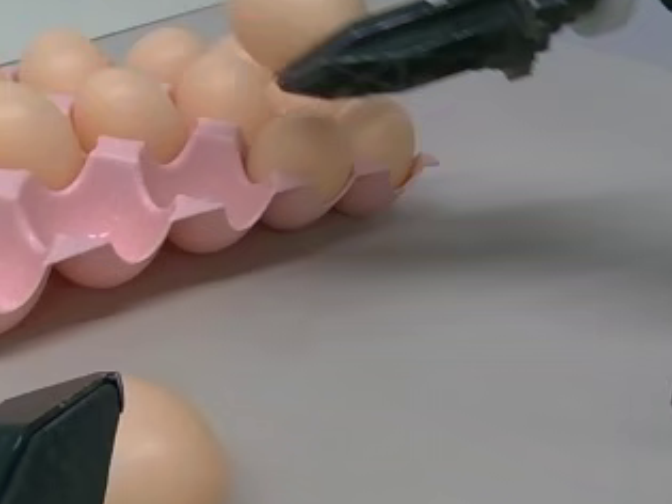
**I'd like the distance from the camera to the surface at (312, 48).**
about 28.2 centimeters

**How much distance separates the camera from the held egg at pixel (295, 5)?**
about 28.3 centimeters

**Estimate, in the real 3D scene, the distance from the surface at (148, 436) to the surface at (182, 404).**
about 1.6 centimeters

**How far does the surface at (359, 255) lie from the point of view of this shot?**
about 34.8 centimeters

